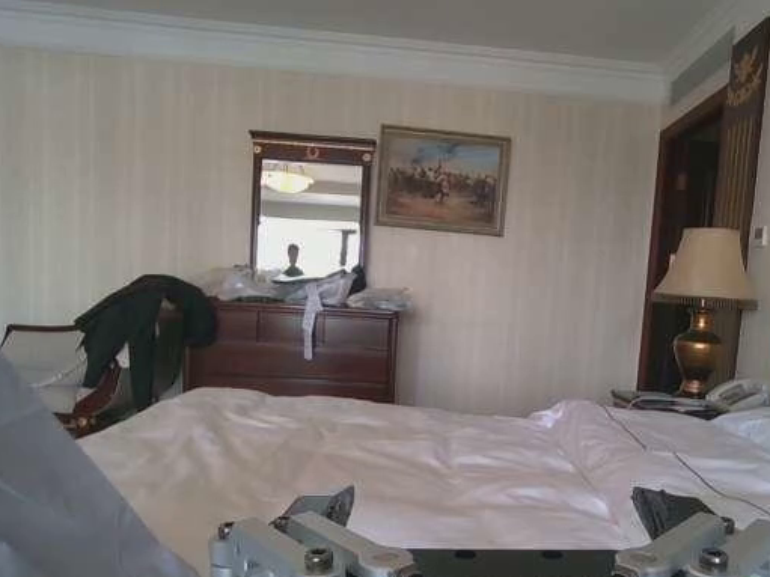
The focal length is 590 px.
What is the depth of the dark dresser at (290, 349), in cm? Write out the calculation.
Real size ≈ 101.4 cm
Endpoints: (211, 345), (394, 356)
Apparent size = √((394 - 211)² + (356 - 345)²) = 183 px
Depth = focal length × real size / apparent size = 590 × 101.4 / 183 = 326.9 cm
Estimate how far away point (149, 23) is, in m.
3.477
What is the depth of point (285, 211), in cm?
362.1
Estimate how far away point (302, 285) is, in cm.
330.5
